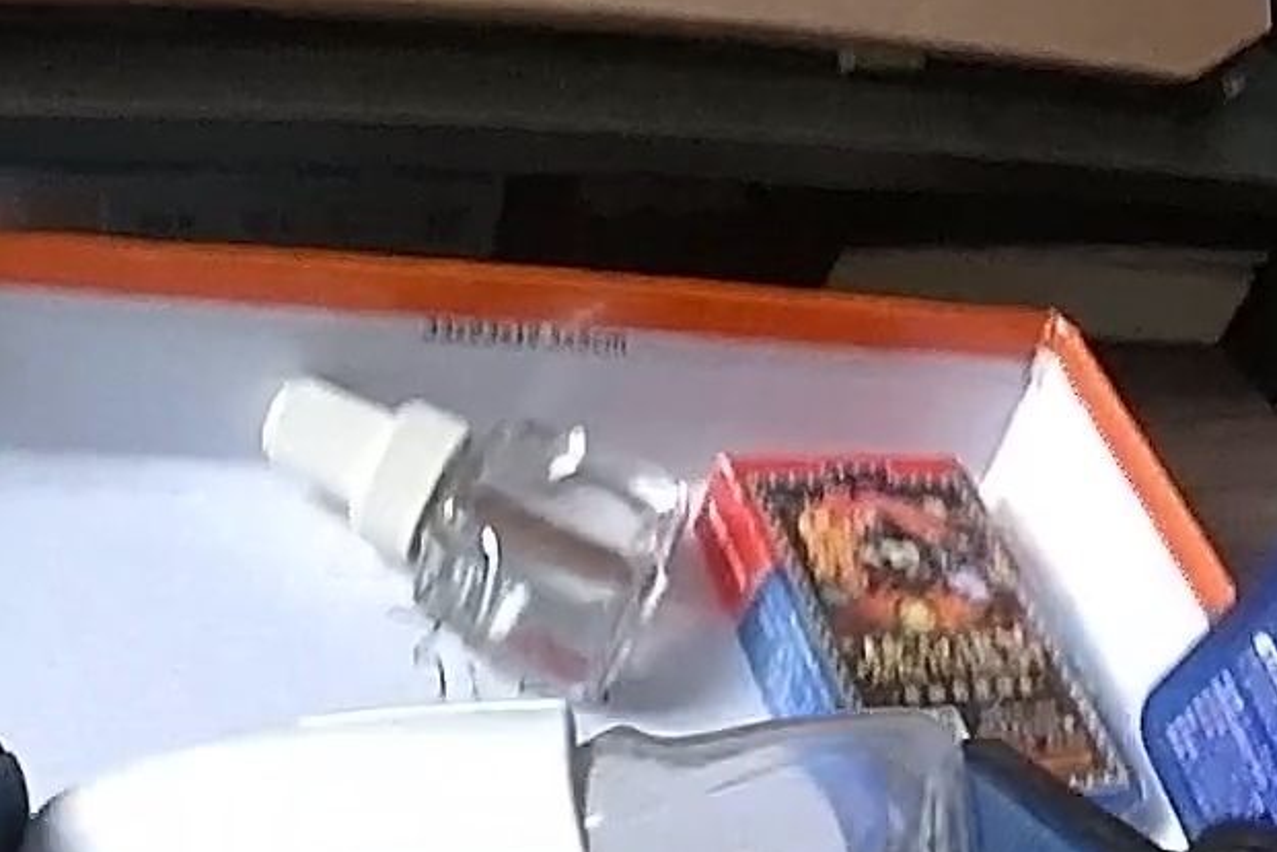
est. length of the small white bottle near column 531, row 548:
7.6 cm
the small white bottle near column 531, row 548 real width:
3.5 cm
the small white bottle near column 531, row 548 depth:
25.8 cm
